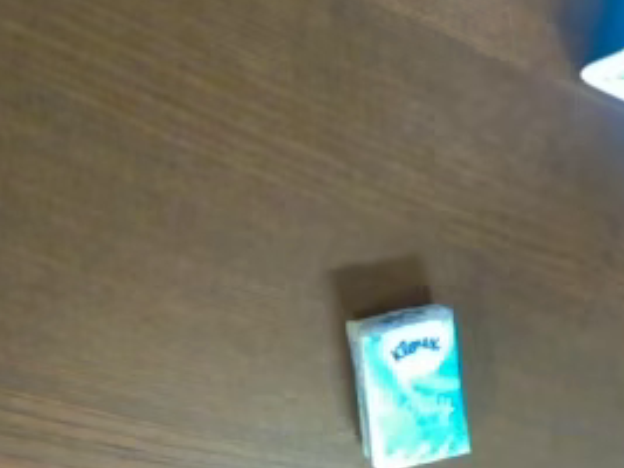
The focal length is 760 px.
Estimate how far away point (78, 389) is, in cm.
37.3
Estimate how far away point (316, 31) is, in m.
0.393
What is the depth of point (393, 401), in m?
0.379
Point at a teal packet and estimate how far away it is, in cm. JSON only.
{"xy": [407, 356], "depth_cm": 38.0}
